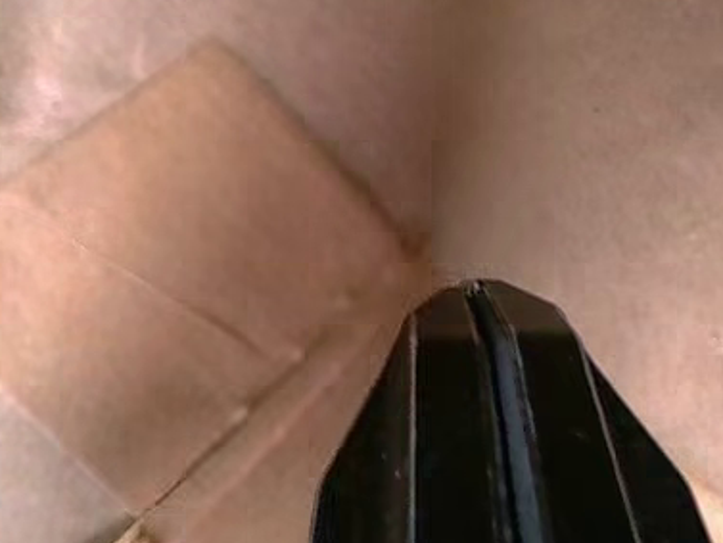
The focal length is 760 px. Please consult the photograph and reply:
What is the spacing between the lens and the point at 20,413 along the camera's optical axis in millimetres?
93

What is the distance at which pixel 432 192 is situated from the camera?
0.356 feet

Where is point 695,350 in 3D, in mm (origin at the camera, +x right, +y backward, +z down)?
(50, -110, 12)

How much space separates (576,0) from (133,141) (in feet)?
0.23

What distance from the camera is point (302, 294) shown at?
0.10 meters

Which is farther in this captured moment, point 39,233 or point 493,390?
point 39,233

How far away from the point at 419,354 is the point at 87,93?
6.0 cm

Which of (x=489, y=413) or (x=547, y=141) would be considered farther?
(x=547, y=141)

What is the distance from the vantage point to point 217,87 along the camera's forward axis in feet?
0.35

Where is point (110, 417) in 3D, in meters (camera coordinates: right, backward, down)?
(-0.029, -0.092, 0.017)

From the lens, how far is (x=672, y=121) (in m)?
0.11

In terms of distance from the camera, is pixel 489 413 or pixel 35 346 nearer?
pixel 489 413

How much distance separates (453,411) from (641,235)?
0.176ft

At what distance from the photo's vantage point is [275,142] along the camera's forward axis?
106 mm

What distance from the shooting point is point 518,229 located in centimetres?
10.6

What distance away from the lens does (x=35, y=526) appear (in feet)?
0.30

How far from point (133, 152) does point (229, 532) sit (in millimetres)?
49

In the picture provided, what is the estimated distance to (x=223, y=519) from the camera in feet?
0.30

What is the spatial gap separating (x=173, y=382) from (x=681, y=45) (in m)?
0.09

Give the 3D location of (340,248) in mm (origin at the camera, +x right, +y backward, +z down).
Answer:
(-3, -102, -3)

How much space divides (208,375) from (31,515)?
0.97 inches
